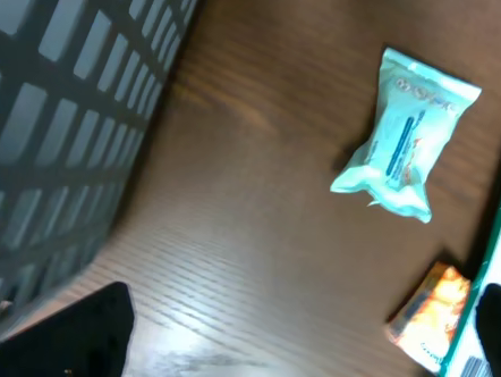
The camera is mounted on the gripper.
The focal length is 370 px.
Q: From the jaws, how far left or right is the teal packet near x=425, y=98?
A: 100 mm right.
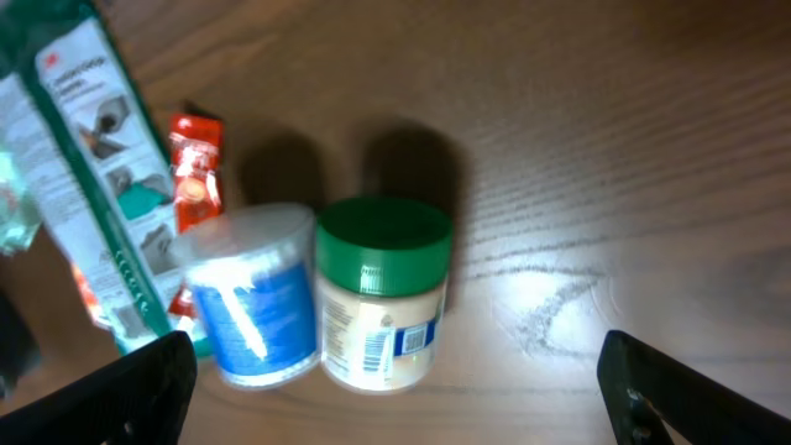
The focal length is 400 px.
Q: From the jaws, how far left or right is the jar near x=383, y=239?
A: 4 mm left.
